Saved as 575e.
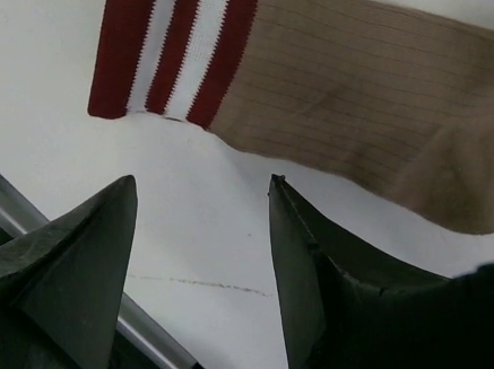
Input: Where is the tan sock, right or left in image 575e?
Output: right
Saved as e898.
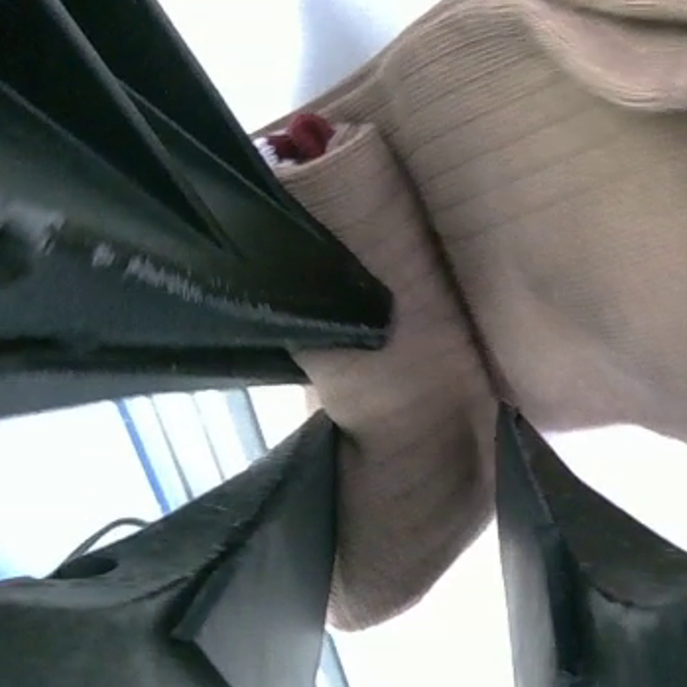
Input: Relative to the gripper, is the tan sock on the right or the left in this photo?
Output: right
